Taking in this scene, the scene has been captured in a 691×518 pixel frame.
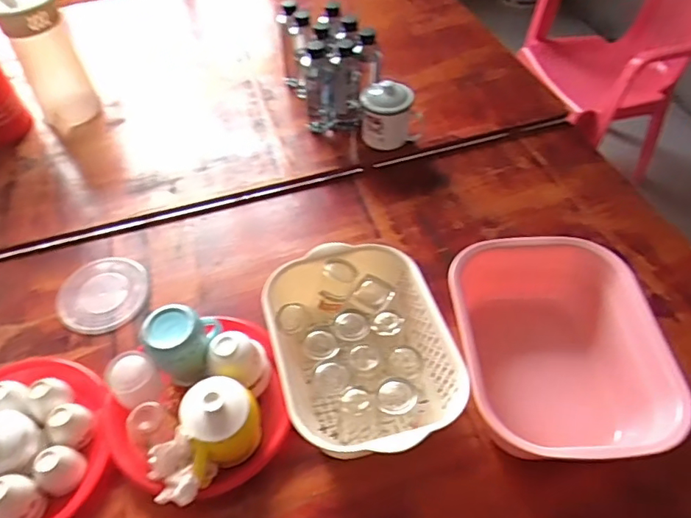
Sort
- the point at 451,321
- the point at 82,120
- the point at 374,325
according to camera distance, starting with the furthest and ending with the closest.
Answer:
the point at 82,120 → the point at 451,321 → the point at 374,325

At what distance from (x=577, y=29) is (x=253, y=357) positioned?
1660 mm

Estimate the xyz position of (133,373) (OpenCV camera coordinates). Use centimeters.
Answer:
(-26.8, 14.5, 65.3)

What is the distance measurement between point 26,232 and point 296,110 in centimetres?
57.8

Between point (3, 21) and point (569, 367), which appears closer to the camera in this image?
point (569, 367)

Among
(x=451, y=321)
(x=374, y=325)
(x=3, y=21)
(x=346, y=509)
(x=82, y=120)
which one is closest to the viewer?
(x=346, y=509)

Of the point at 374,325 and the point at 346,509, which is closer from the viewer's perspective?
the point at 346,509

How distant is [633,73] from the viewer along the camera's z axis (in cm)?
133.4

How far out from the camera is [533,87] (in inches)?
45.59

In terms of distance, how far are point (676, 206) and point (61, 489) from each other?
6.136 ft

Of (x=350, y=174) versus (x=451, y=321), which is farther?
(x=350, y=174)

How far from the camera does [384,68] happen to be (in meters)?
1.093

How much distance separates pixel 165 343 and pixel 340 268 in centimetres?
25.8

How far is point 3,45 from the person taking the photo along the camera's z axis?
108.7 centimetres

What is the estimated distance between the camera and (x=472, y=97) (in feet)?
3.746

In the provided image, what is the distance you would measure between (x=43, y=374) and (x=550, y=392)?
28.18 inches

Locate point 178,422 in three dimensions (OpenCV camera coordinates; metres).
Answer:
(-0.211, 0.207, 0.654)

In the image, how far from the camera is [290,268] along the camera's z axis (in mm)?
758

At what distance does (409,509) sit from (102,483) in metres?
0.386

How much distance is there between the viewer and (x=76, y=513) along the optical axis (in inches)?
24.98

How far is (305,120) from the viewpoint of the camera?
108.5 cm

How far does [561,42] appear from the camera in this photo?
5.774ft

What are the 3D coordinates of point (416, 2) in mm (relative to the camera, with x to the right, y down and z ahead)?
(185, -670, 1401)
